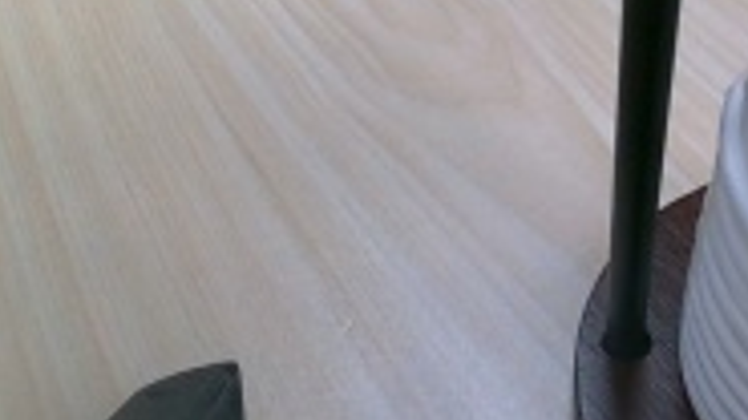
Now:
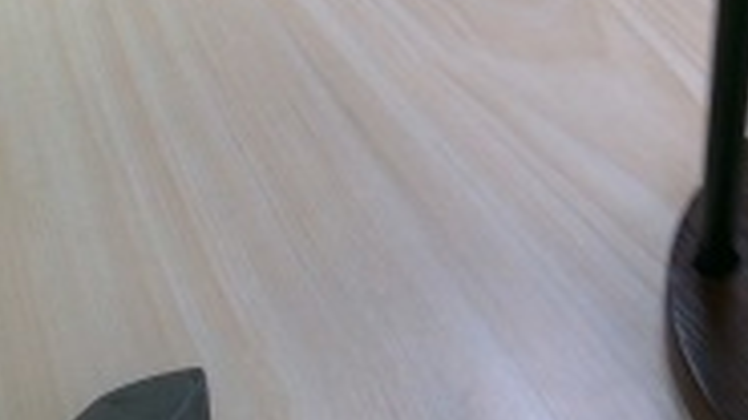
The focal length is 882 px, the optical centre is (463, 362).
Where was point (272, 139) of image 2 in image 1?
[167, 185]
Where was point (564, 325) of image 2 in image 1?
[468, 403]
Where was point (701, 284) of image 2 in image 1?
[609, 367]
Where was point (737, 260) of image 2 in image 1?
[648, 341]
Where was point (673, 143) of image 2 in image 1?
[588, 202]
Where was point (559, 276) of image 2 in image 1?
[466, 348]
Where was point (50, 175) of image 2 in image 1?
out of view
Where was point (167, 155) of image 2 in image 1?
[53, 200]
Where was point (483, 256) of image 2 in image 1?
[386, 324]
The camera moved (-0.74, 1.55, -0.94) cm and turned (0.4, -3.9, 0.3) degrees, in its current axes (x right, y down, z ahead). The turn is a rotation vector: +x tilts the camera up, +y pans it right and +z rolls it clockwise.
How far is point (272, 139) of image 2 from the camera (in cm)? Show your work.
Match in image 1: (167, 185)
Lens distortion: small
Without the rotation = (167, 185) rotated by (-0.4, 3.9, -0.3) degrees = (232, 196)
Disparity in y = 196 - 139 = 57 px
Pixels from centre = 196 - 362 = -166 px
Depth = (focal length · move down - pixels from centre · move ahead) / disparity = (882 · 1.55 - (-166) · (-0.94)) / 57 = (1367.1 - 156.04) / 57 = 1211.06 / 57 = 21.2 cm
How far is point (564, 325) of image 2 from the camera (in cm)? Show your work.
Match in image 1: (468, 403)
Lens distortion: small
Without the rotation = (468, 403) rotated by (-0.4, 3.9, -0.3) degrees = (528, 409)
Disparity in y = 409 - 325 = 84 px
Pixels from centre = 409 - 362 = 47 px
Depth = (focal length · move down - pixels from centre · move ahead) / disparity = (882 · 1.55 - 47 · (-0.94)) / 84 = (1367.1 - (-44.18)) / 84 = 1411.28 / 84 = 16.8 cm
